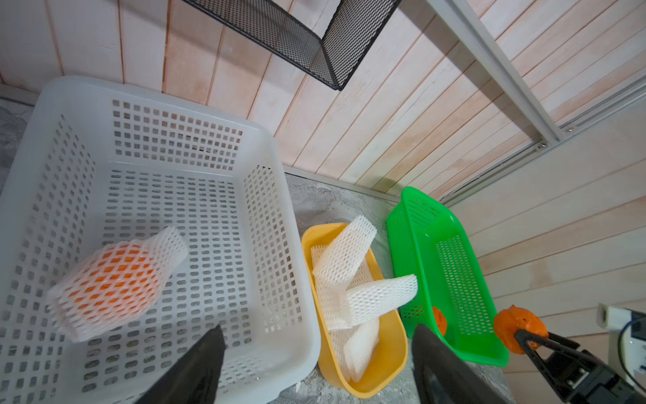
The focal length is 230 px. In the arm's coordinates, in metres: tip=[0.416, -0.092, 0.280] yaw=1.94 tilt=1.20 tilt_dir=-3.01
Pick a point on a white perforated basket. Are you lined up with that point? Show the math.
White perforated basket: at (162, 99)
Where the gripper would land if it went straight down: (204, 375)
Error right in the picture ≈ -0.148 m
Error up in the picture ≈ 0.266 m
Picture right, in the arm's axes = (cos(yaw), sin(yaw)) = (cos(1.94), sin(1.94)) = (-0.361, 0.933)
Picture up, in the arm's axes = (-sin(yaw), cos(yaw)) = (-0.933, -0.361)
Move = error right * picture right + error up * picture up = -0.148 * (-0.361, 0.933) + 0.266 * (-0.933, -0.361) = (-0.195, -0.234) m
Goal = tip + move = (0.416, -0.092) + (-0.195, -0.234) = (0.221, -0.326) m
Distance to move = sqrt((-0.195)^2 + (-0.234)^2) = 0.305 m
Lined up (within 0.02 m)? 0.305 >= 0.02, so no
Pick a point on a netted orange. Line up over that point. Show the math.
Netted orange: at (111, 280)
Where the gripper would land if it went straight down: (204, 375)
Error right in the picture ≈ -0.112 m
Error up in the picture ≈ 0.062 m
Picture right, in the arm's axes = (cos(yaw), sin(yaw)) = (cos(1.94), sin(1.94)) = (-0.361, 0.933)
Picture up, in the arm's axes = (-sin(yaw), cos(yaw)) = (-0.933, -0.361)
Move = error right * picture right + error up * picture up = -0.112 * (-0.361, 0.933) + 0.062 * (-0.933, -0.361) = (-0.017, -0.127) m
Goal = tip + move = (0.416, -0.092) + (-0.017, -0.127) = (0.399, -0.219) m
Distance to move = sqrt((-0.017)^2 + (-0.127)^2) = 0.128 m
Lined up to begin with (within 0.02 m)? 0.128 >= 0.02, so no
